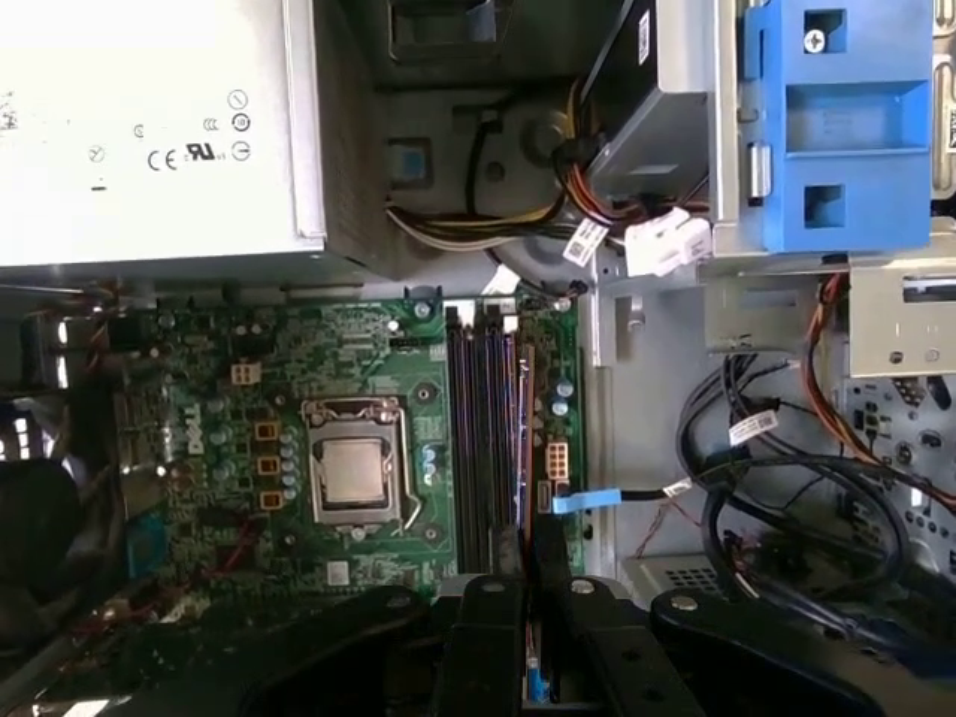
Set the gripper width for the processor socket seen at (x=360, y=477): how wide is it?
49 millimeters.
